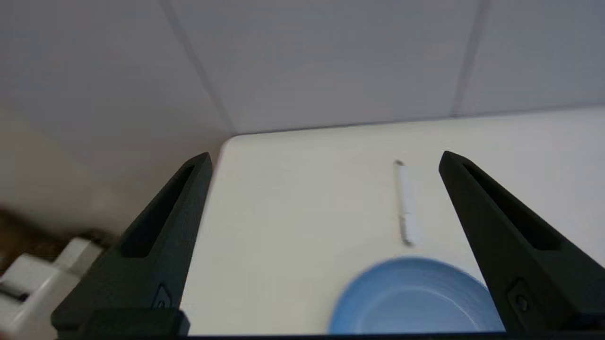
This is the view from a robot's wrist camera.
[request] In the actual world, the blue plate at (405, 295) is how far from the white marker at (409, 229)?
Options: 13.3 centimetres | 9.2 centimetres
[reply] 9.2 centimetres
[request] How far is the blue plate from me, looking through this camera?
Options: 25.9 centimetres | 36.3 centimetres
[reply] 36.3 centimetres
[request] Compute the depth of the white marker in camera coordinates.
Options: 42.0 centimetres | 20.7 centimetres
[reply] 42.0 centimetres
